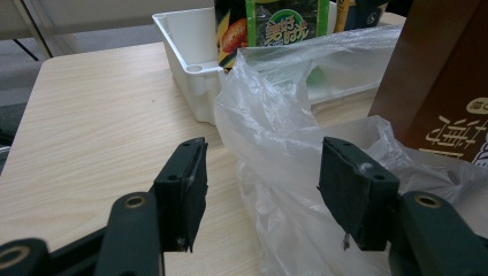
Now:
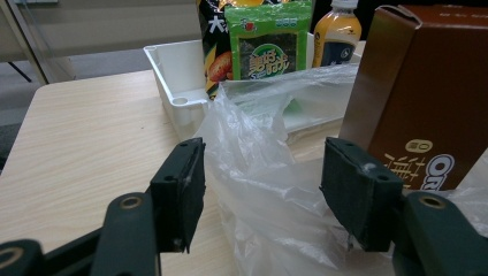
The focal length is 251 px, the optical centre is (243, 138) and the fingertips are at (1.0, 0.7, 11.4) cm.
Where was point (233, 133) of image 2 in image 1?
[256, 98]
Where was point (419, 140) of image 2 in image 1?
[485, 99]
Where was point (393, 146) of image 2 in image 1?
[451, 107]
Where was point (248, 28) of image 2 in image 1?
out of view
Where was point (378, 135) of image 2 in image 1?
[434, 93]
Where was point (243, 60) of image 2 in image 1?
[259, 28]
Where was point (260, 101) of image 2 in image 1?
[281, 70]
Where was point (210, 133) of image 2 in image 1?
[230, 100]
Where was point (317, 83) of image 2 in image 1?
[345, 49]
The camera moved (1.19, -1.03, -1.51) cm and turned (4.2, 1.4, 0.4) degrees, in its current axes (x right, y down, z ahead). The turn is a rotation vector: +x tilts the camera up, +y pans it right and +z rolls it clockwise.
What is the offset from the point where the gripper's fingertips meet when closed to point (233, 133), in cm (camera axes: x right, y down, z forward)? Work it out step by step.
In image 1: (256, 98)
Lens distortion: small
Corrected for the turn = (256, 98) rotated by (-4.2, -1.4, -0.4) degrees = (250, 117)
Parallax in x = 250 - 233 = 17 px
Pixels from centre = 250 - 243 = 7 px
Depth = (focal length · move right - pixels from centre · move ahead) / parallax = (251 · 1.19 - 7 · (-1.51)) / 17 = (298.69 - (-10.57)) / 17 = 309.26 / 17 = 18.2 cm
Right of the camera = (x - centre x) · depth / focal length = (233 - 243) · 18.2 / 251 = -0.7 cm
Down from the camera = (y - centre y) · depth / focal length = (133 - 138) · 18.2 / 251 = -0.4 cm
From the fingertips = (right, down, depth) - fingertips = (-0.7, -0.4, 18.2) - (1.0, 0.7, 11.4) = (-1.7, -1.1, 6.8) cm
Between the fingers? no
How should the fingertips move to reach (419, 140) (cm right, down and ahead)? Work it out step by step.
In image 1: (485, 99)
Lens distortion: small
Corrected for the turn = (485, 99) rotated by (-4.2, -1.4, -0.4) degrees = (471, 117)
Parallax in x = 471 - 419 = 52 px
Pixels from centre = 471 - 243 = 228 px
Depth = (focal length · move right - pixels from centre · move ahead) / parallax = (251 · 1.19 - 228 · (-1.51)) / 52 = (298.69 - (-344.28)) / 52 = 642.97 / 52 = 12.4 cm
Right of the camera = (x - centre x) · depth / focal length = (419 - 243) · 12.4 / 251 = 8.7 cm
Down from the camera = (y - centre y) · depth / focal length = (140 - 138) · 12.4 / 251 = 0.1 cm
From the fingertips = (right, down, depth) - fingertips = (8.7, 0.1, 12.4) - (1.0, 0.7, 11.4) = (7.7, -0.6, 1.0) cm
Between the fingers? no
